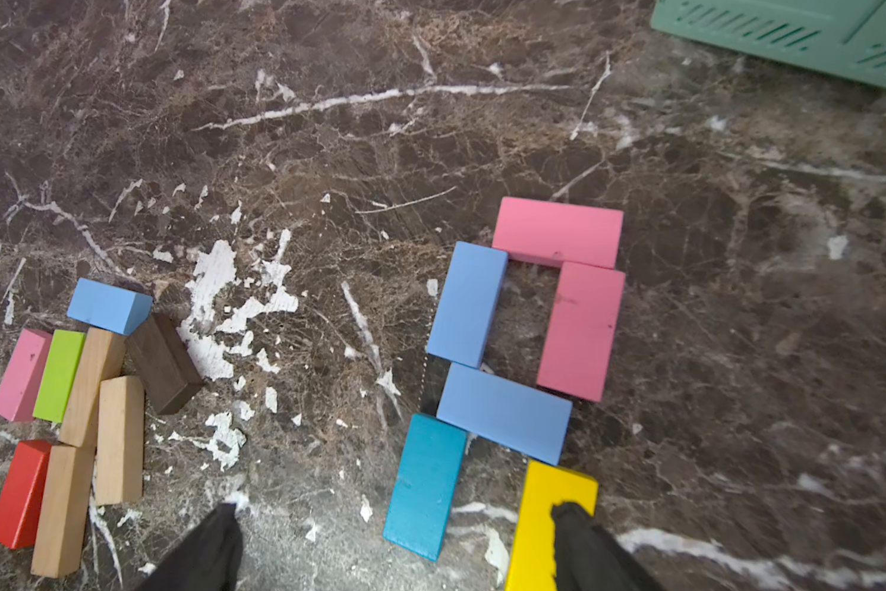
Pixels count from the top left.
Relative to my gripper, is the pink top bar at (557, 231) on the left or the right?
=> right
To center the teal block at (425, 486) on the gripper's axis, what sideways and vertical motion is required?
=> right 0.015 m; down 0.081 m
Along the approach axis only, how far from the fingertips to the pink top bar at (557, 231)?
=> 0.139 m
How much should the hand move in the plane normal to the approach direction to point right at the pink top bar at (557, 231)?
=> right 0.084 m; up 0.024 m
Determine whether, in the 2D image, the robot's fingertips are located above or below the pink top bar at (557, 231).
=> below
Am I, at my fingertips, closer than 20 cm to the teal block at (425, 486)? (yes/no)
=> yes
